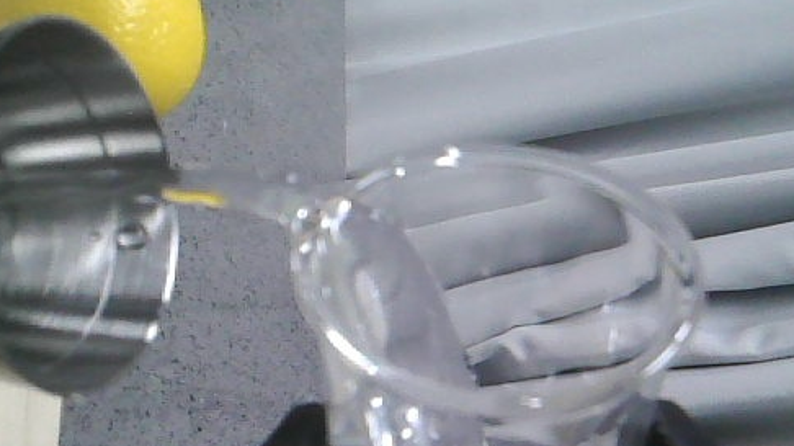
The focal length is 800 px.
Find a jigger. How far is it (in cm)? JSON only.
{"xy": [66, 270], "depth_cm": 11.6}
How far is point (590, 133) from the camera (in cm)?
65.5
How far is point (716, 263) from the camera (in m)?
0.56
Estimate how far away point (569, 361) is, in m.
0.17
